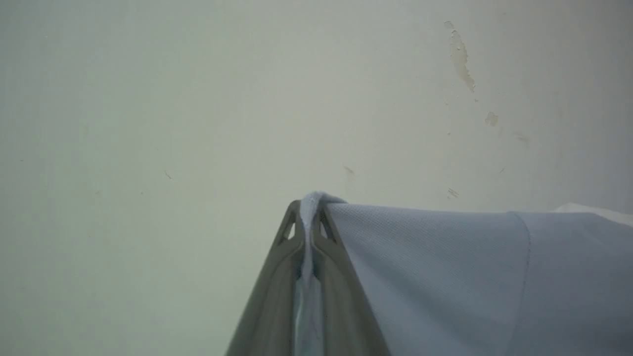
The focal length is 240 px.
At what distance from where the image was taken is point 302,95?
28.0 centimetres

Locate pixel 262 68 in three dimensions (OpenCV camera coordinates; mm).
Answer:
(-59, -115, 276)

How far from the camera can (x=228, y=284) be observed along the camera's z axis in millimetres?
250

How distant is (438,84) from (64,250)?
0.46 metres

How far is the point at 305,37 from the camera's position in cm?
28.4

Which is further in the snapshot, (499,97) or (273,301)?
(499,97)

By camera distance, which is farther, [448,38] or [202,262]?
[448,38]

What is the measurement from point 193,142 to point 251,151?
0.06m

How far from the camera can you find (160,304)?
0.25 meters

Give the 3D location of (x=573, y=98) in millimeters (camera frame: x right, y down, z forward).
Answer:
(324, -90, 289)

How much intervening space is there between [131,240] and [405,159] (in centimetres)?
30.9

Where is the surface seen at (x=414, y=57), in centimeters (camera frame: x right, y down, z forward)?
(12.0, -13.7, 29.2)

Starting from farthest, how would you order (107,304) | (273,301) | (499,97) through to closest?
1. (499,97)
2. (107,304)
3. (273,301)

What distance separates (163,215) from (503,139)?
1.292 feet

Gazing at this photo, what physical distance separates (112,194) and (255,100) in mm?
180

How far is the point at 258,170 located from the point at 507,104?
30.8cm

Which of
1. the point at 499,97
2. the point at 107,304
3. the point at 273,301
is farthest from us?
the point at 499,97

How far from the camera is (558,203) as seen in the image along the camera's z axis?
0.28 m

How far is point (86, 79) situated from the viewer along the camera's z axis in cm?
28.3

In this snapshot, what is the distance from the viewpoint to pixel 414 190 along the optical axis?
28.3cm

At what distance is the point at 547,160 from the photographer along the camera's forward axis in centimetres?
28.6

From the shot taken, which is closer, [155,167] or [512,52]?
[155,167]

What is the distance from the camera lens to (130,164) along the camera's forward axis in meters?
0.25
